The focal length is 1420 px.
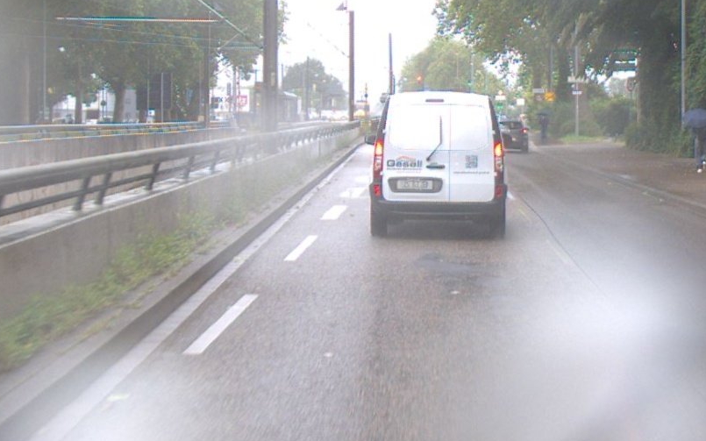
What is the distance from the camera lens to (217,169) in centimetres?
1878

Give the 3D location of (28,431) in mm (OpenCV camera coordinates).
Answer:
(-1513, 934, 6833)

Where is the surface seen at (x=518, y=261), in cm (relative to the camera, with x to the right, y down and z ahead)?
(174, 41, 1488)

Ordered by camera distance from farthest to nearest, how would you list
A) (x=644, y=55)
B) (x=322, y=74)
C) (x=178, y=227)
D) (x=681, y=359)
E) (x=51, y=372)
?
(x=644, y=55) → (x=322, y=74) → (x=178, y=227) → (x=681, y=359) → (x=51, y=372)

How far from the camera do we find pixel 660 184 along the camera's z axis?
30086 millimetres

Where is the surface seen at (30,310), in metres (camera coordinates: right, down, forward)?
(-1.92, 0.51, 8.68)

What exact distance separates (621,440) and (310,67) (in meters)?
10.7

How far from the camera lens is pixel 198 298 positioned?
1193 centimetres

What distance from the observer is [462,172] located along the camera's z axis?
56.0 ft

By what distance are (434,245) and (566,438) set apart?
10.2 m

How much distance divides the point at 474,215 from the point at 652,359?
27.0 feet

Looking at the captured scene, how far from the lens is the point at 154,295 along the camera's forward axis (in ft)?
35.6

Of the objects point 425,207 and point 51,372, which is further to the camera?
point 425,207

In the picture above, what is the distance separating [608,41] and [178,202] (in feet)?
127

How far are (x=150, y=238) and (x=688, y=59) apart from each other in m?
35.2

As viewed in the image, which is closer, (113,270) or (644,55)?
(113,270)

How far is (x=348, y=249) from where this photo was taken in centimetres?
1690

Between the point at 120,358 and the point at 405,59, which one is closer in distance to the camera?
the point at 120,358

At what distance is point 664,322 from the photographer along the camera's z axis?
1058cm

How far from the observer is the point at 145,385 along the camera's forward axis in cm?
815

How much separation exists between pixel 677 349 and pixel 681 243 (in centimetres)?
824

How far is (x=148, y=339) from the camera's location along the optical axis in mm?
9793

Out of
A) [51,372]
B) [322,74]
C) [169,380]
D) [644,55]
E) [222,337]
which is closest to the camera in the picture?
[51,372]
